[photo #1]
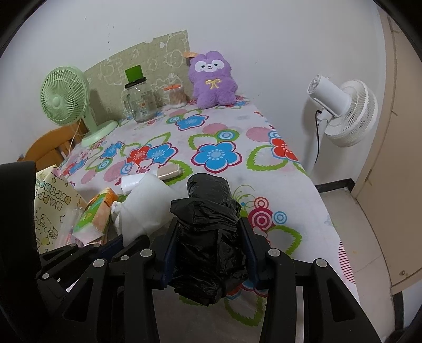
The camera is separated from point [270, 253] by 72 mm.
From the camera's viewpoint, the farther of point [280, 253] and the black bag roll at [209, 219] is the black bag roll at [209, 219].
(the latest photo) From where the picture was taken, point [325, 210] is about 152 mm away.
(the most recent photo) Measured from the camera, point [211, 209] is 99 mm away.
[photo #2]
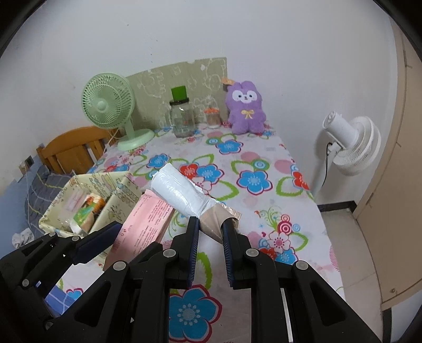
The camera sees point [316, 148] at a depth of 706 mm.
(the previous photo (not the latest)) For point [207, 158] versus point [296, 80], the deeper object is point [296, 80].
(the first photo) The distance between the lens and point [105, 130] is 475 mm.
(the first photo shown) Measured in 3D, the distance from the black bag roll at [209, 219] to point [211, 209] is 7 mm.
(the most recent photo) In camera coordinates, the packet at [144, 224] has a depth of 130 mm.
